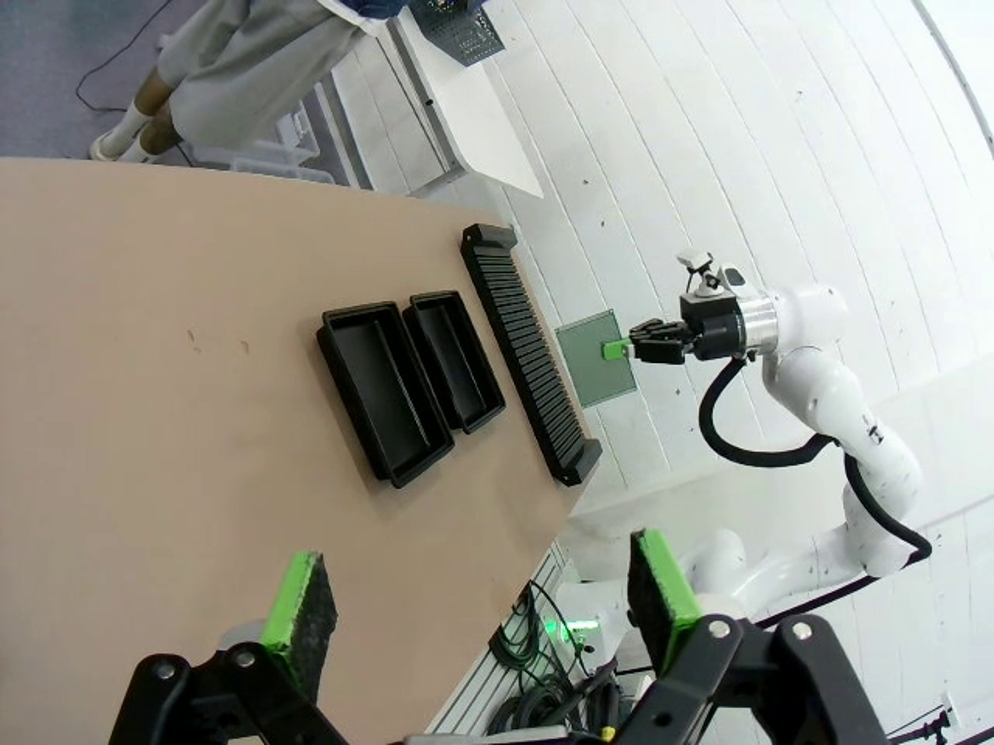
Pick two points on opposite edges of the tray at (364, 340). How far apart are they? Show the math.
True span ~ 19.1 cm
Edges: (351, 308), (420, 474)
Span in pixels = sqrt((420 - 351)**2 + (474 - 308)**2) = 180 px
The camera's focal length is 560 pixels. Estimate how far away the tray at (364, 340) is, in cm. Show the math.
Distance = focal length * true span / span in pixels = 560 * 19.1 / 180 = 59.4 cm
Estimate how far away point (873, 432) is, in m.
0.654
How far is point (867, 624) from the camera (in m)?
1.878
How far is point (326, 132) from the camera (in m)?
2.354
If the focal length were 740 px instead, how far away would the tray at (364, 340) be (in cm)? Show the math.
Distance = focal length * true span / span in pixels = 740 * 19.1 / 180 = 78.5 cm
